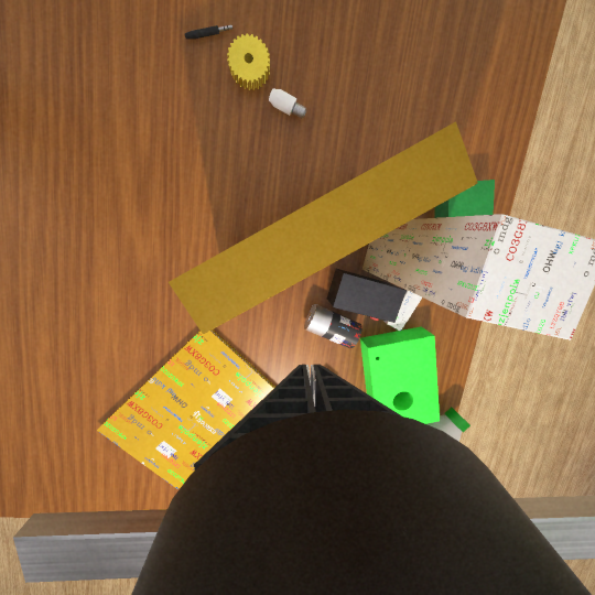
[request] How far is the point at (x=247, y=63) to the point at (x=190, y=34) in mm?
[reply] 63
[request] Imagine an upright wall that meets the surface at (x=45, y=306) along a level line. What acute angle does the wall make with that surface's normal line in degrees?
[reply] 0
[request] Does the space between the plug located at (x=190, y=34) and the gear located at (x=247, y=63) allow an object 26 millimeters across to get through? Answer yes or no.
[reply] No.
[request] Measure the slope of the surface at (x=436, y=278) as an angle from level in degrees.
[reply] 90
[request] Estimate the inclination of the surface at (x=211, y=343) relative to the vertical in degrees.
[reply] 89
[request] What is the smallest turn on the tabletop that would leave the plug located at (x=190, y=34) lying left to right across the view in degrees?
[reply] 13
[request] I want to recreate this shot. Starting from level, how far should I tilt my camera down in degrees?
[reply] 76
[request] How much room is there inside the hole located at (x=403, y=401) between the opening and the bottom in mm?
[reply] 31
